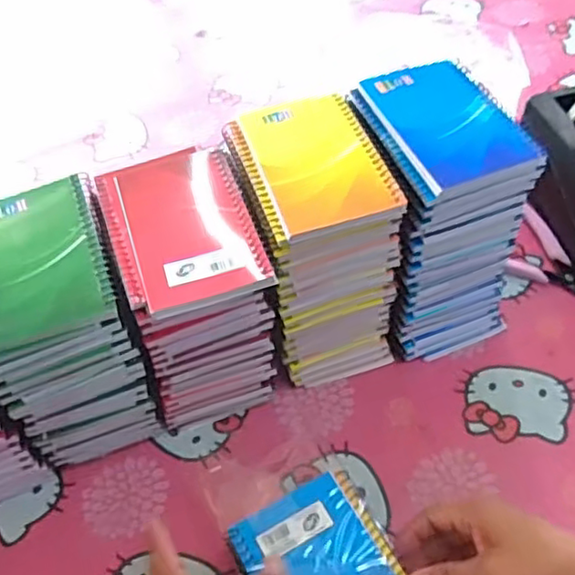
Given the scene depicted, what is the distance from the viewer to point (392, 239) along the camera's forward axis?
45.2cm

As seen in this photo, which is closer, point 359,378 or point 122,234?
point 122,234

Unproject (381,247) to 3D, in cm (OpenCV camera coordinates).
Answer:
(6.6, -2.8, 45.5)

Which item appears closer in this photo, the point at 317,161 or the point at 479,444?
the point at 317,161

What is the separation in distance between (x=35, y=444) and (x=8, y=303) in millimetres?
120

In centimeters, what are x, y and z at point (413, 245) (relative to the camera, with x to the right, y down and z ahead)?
(9.1, -3.0, 47.1)

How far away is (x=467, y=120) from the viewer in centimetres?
47.0

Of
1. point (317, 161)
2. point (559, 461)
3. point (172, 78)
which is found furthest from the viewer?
point (172, 78)

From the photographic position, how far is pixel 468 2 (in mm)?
906

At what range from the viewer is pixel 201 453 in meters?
0.523

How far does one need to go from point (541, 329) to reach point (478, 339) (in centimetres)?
5.9

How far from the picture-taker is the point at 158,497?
1.644 feet

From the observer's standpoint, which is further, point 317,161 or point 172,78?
point 172,78

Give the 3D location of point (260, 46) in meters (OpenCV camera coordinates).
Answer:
(-0.036, -0.319, 0.866)

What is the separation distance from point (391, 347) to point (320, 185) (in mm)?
177

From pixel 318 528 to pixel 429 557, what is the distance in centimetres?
9.2

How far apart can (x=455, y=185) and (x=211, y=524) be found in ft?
1.004

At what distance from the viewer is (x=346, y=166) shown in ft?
1.481

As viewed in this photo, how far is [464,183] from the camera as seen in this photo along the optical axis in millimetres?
434

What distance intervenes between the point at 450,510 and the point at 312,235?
202 mm

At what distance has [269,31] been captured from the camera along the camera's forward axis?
887 millimetres

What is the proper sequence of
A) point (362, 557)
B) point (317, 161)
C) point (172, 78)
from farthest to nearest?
point (172, 78) > point (317, 161) > point (362, 557)

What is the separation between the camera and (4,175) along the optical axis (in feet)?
2.451
